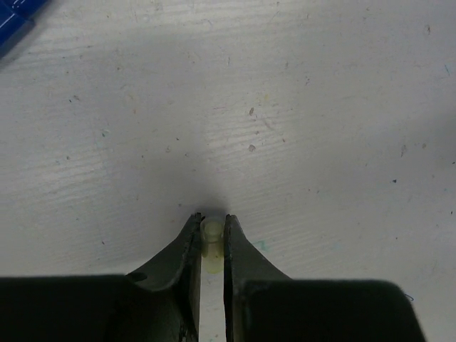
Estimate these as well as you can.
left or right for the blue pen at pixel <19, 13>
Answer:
Going by the photo, left.
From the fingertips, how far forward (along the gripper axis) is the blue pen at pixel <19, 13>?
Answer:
About 2.3 cm.
